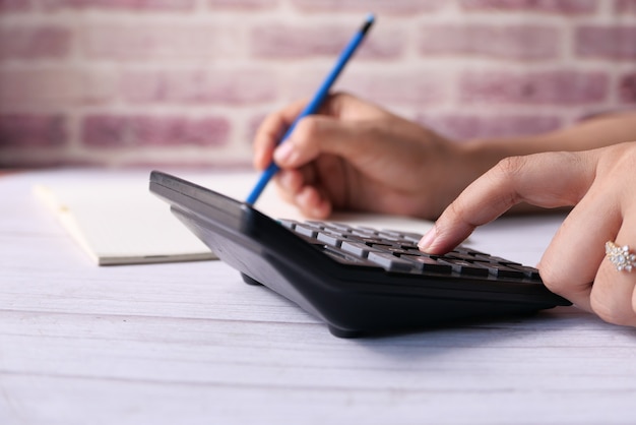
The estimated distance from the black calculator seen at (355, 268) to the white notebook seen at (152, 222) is 21.2 centimeters.
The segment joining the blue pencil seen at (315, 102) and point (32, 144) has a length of 34.3 centimeters.
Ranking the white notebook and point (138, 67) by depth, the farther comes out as point (138, 67).
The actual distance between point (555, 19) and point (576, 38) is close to 2.4 centimeters.
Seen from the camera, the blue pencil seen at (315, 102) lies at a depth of 71.6 centimeters.
